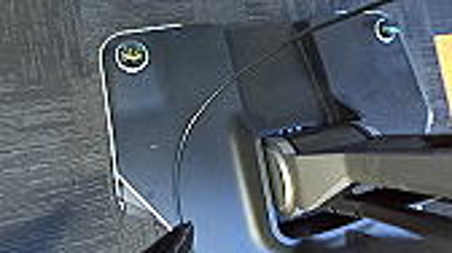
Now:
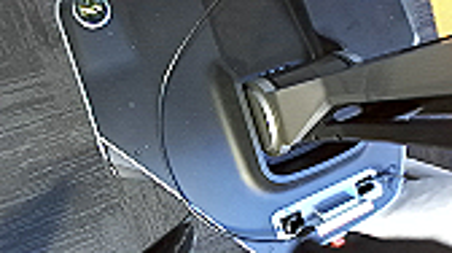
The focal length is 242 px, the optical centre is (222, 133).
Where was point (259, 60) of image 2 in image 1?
[278, 117]
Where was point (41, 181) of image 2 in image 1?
[45, 203]
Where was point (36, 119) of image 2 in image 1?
[54, 141]
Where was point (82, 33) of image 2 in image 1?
[119, 75]
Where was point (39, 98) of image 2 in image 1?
[62, 121]
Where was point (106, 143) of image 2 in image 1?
[122, 182]
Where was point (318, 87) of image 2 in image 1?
[340, 162]
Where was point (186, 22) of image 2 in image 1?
[215, 77]
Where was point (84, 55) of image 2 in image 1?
[117, 94]
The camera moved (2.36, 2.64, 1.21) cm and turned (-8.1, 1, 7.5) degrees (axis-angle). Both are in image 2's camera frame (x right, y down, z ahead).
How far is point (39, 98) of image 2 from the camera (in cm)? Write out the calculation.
Same point in image 1: (62, 121)
Lens distortion: small
Corrected for the turn = (62, 121) rotated by (8.1, -1, -7.5) degrees = (52, 108)
Shift in x = 52 − 39 = 13 px
Pixels from centre = 52 − 222 = -170 px
Depth = (focal length × move right − pixels from centre × move ahead) / shift = (242 × 2.36 − (-170) × 1.21) / 13 = (571.12 − (-205.7)) / 13 = 776.82 / 13 = 59.8 cm
